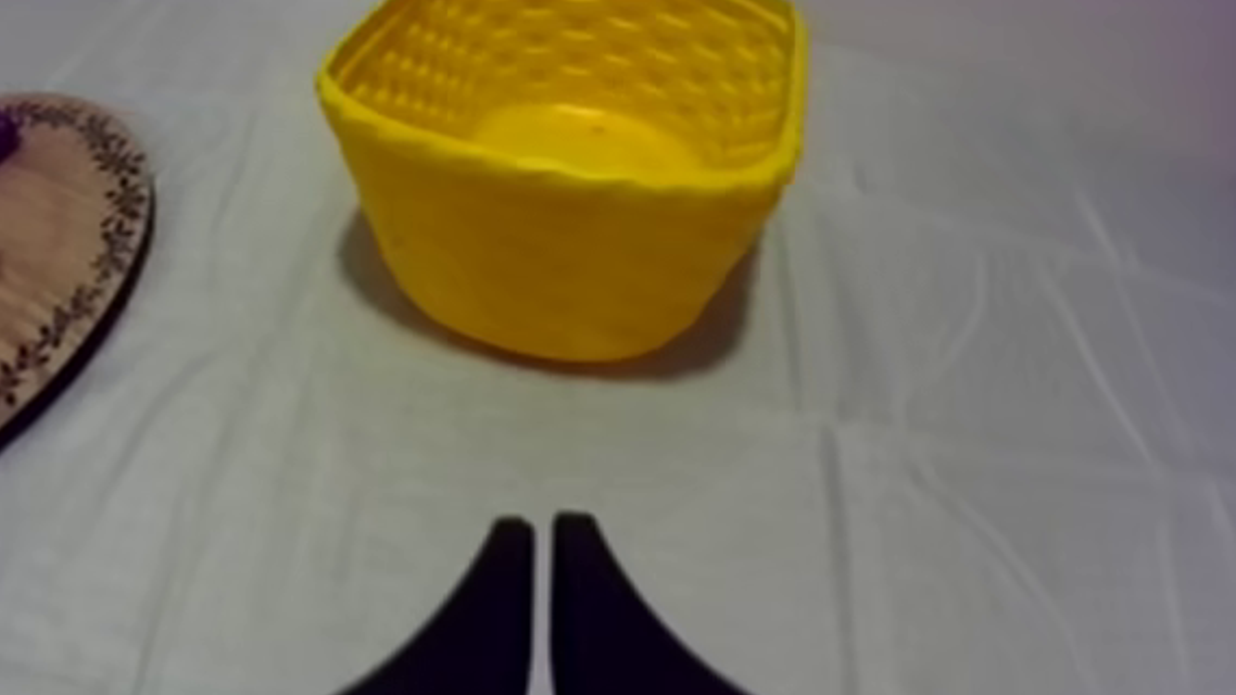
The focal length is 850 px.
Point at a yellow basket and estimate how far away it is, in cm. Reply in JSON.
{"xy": [561, 270], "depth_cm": 29.0}
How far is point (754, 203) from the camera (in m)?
0.274
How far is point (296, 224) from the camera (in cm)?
37.9
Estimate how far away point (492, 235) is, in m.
0.281
